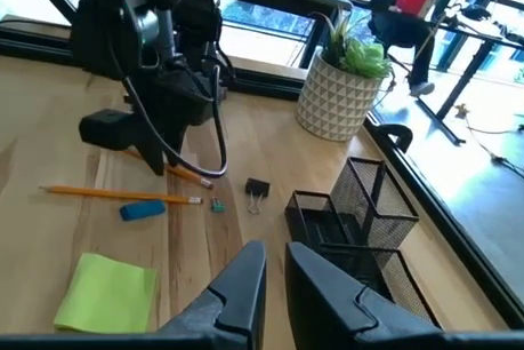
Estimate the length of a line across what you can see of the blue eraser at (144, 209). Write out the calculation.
Physical span ≈ 5.1 cm
Endpoints: (121, 214), (165, 205)
Apparent span = √((165 - 121)² + (214 - 205)²) = 45 px
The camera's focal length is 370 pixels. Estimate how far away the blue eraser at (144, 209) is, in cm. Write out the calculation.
Distance = focal length · physical span / apparent span = 370 · 5.1 / 45 = 41.9 cm
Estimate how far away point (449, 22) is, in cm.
247.5
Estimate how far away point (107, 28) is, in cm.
30.6
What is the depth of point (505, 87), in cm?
433.0
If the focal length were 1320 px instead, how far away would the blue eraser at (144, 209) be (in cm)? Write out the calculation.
Distance = focal length · physical span / apparent span = 1320 · 5.1 / 45 = 149.6 cm
